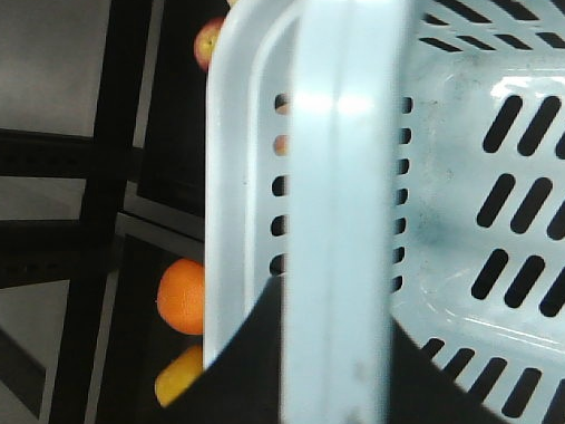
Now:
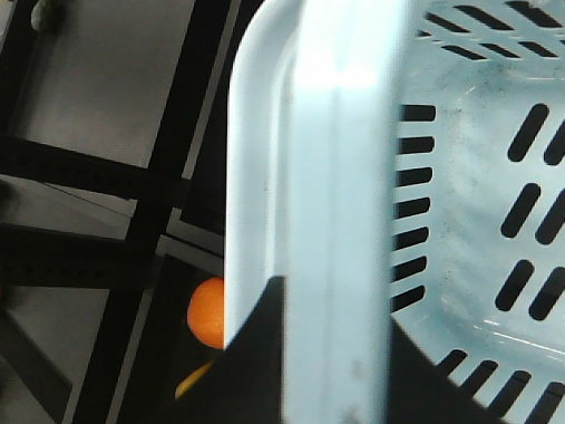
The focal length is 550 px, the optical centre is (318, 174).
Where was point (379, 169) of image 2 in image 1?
moved
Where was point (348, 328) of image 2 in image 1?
moved
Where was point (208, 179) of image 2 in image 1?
[164, 145]
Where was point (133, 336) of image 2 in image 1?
[101, 325]
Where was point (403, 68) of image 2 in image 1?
moved
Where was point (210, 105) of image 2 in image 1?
[155, 54]
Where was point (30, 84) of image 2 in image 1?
out of view
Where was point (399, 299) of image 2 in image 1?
hidden
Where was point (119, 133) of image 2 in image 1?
[58, 94]
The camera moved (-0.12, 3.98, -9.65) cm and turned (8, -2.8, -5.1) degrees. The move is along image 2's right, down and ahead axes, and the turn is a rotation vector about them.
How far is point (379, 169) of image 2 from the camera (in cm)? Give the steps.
In image 1: it moved, so can't triangulate
Estimated depth ≈ 7.1 cm
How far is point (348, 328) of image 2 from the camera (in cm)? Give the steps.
In image 1: it moved, so can't triangulate
Estimated depth ≈ 7.1 cm
